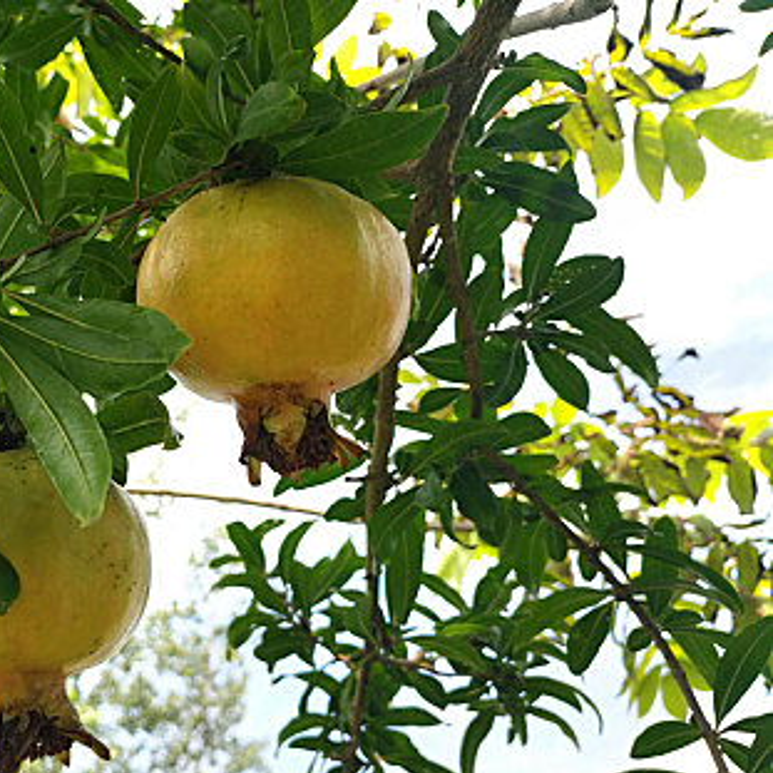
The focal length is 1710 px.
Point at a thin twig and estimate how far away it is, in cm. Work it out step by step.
Position in the image: (118, 214)
Edges: (1, 267), (234, 165)
Apparent span = √((234 − 1)² + (267 − 165)²) = 254 px
True span ≈ 8.1 cm
Distance = focal length × true span ÷ apparent span = 1710 × 8.1 ÷ 254 = 54.5 cm
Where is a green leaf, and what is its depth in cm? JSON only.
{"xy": [53, 418], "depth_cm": 47.3}
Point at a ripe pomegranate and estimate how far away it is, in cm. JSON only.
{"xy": [43, 612], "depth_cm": 51.4}
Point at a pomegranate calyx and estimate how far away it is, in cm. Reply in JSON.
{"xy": [21, 736], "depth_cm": 53.3}
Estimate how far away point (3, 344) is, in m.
0.49
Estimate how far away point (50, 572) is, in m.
0.51
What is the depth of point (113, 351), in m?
0.48
